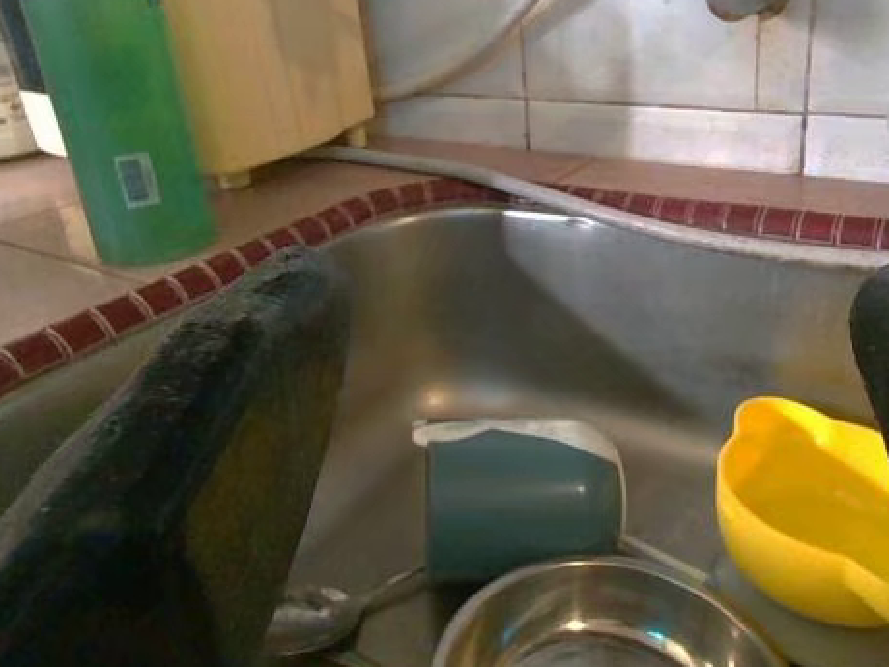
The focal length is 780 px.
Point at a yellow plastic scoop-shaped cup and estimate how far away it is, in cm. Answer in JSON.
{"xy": [826, 515], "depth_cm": 38.4}
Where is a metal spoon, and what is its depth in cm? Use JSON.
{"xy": [333, 615], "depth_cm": 38.4}
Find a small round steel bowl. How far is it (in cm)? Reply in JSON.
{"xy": [603, 648], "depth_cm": 34.4}
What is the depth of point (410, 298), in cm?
49.4
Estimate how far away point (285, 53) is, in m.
0.50
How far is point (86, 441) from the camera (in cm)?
6.1
